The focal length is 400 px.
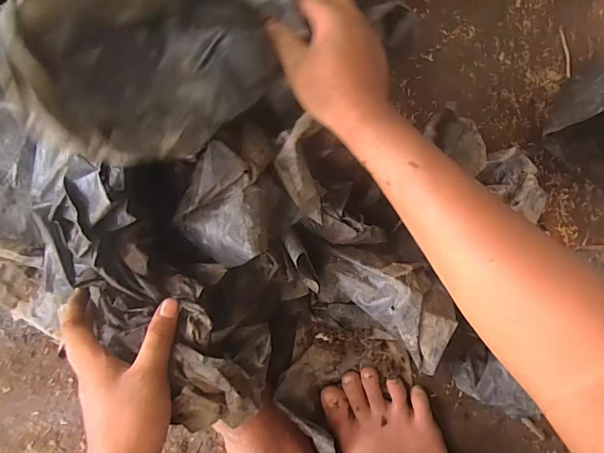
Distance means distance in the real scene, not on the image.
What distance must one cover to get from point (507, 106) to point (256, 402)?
1.592ft

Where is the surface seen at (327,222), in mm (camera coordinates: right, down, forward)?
(27, -5, 405)

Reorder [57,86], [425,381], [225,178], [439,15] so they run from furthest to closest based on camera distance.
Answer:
[439,15]
[425,381]
[225,178]
[57,86]

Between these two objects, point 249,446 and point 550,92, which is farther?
point 550,92

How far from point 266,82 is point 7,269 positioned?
15.53 inches

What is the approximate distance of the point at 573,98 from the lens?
1.435 feet

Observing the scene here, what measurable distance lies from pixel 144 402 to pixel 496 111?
529mm

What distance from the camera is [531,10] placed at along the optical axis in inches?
20.69

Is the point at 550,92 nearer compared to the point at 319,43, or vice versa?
the point at 319,43

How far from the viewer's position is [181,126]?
1.043ft

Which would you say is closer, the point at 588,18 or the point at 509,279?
the point at 509,279

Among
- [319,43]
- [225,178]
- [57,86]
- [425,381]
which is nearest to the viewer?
[57,86]

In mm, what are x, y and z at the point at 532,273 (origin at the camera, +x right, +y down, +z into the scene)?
(146, 29, 244)

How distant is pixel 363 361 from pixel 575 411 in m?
0.26

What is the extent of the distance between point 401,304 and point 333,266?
8.1 cm

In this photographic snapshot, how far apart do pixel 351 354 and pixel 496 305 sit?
232 mm

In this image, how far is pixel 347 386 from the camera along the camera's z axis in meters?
0.46

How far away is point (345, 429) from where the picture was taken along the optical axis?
1.474 feet

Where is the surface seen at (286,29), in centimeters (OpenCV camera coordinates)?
(-1.2, -16.8, 33.6)

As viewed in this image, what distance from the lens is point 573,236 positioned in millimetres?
487

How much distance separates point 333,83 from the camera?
12.19 inches

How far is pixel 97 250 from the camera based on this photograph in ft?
1.14

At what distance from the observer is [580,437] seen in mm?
225
